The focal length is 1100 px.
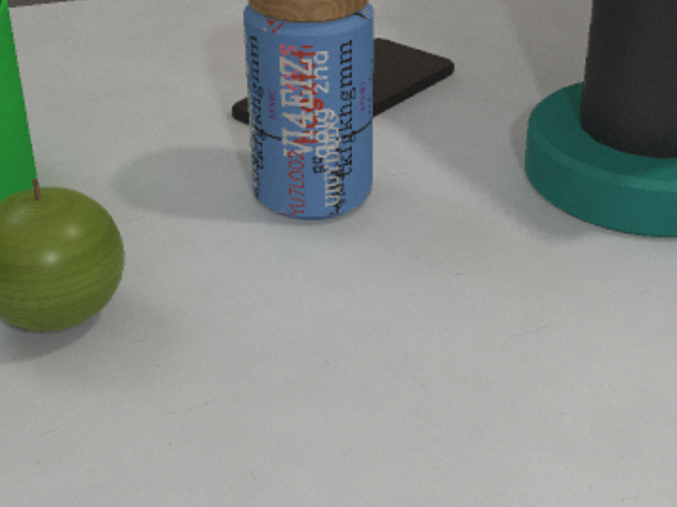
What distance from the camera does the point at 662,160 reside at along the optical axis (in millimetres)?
592

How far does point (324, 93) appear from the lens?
0.562 meters

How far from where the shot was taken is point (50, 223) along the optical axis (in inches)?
19.43

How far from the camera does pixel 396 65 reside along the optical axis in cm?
76.5

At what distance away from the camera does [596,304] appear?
1.776 feet

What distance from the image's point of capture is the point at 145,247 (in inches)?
23.15

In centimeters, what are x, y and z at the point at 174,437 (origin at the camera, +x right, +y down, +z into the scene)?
(-6.9, 7.7, 46.6)

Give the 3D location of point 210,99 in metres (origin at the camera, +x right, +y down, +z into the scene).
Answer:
(-0.086, -0.104, 0.740)

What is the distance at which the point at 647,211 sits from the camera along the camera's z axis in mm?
580

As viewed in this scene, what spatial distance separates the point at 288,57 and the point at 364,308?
13.1 centimetres

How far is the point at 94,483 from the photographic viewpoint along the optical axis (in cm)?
44.5

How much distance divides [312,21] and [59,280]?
0.576 feet
